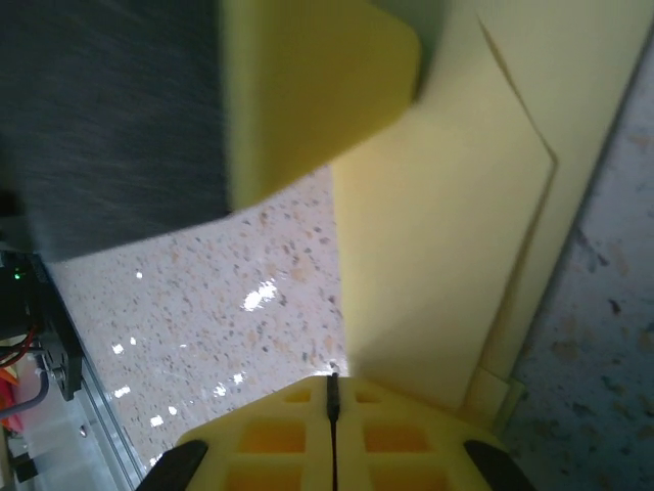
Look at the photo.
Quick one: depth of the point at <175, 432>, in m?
It's about 0.198 m away.
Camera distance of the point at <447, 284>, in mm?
It's about 80 mm away.
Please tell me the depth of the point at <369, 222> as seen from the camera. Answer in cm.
The camera is 9.0 cm from the point at <369, 222>.
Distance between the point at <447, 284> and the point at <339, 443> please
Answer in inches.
approx 1.4 in
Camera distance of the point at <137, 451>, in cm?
About 24.8 cm from the camera.
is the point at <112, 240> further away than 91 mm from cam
no
